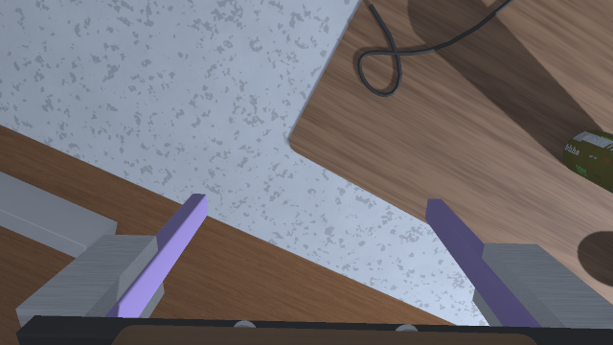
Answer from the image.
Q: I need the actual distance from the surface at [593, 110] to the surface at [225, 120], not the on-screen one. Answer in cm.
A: 43.3 cm
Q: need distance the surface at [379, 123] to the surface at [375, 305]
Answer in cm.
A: 135.9 cm
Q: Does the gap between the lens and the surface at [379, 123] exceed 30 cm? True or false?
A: True
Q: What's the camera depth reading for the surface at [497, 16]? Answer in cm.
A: 34.5 cm
